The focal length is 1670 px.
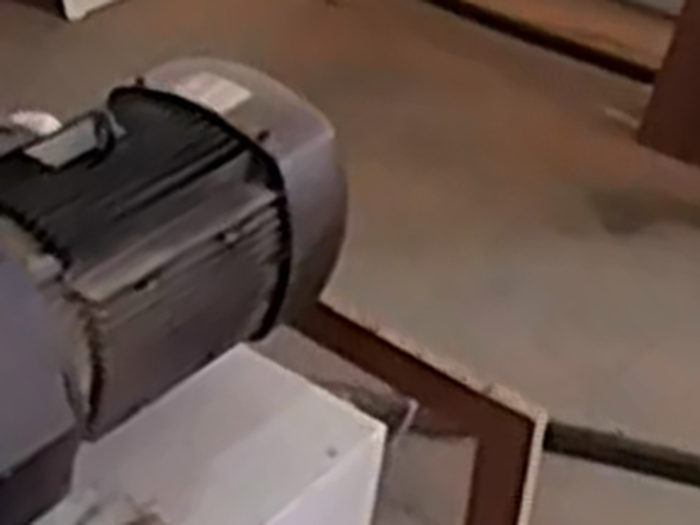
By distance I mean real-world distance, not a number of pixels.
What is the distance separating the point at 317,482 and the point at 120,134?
1.076 ft

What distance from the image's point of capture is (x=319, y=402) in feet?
4.778

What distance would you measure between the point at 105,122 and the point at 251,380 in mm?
295

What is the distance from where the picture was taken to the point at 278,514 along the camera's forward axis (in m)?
1.339

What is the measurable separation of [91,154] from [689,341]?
1457mm

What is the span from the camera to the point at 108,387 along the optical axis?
1.238 m

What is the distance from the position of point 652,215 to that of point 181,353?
1.613m

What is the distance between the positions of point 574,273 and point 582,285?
0.086ft

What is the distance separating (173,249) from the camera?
1.249 m

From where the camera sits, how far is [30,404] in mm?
1120

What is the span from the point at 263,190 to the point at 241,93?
0.278ft

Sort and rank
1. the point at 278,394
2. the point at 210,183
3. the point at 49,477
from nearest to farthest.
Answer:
the point at 49,477 → the point at 210,183 → the point at 278,394

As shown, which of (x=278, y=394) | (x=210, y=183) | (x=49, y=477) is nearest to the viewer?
(x=49, y=477)

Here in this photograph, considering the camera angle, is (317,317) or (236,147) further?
(317,317)

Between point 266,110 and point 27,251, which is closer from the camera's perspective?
point 27,251

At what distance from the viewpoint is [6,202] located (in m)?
1.252

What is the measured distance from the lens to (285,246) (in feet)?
4.367

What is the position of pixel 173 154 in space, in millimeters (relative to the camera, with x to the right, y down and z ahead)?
(-139, -85, 1310)

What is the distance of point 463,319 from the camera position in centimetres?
243.2

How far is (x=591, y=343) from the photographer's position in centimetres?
249.0

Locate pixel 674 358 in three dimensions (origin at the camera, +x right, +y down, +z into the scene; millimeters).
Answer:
(473, 139, 2512)

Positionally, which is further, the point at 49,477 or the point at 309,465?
the point at 309,465

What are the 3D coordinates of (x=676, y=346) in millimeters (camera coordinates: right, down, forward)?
(478, 122, 2523)
